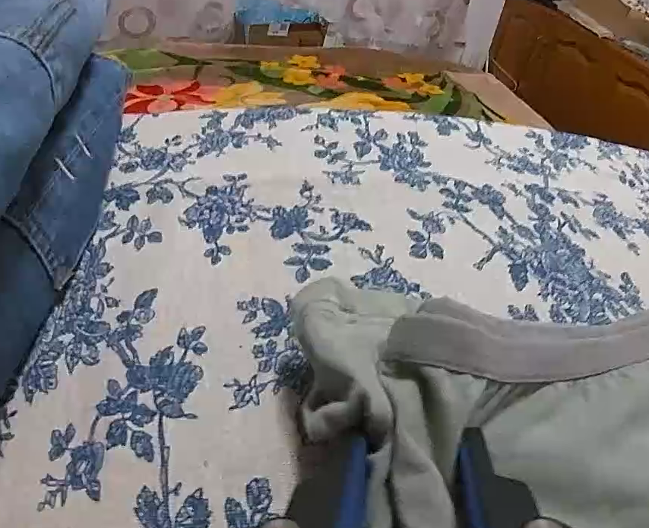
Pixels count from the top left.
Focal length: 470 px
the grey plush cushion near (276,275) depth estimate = not in this picture
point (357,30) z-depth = 185cm
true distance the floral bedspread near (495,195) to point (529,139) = 11cm
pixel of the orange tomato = orange tomato not visible
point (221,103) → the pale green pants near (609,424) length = 98cm
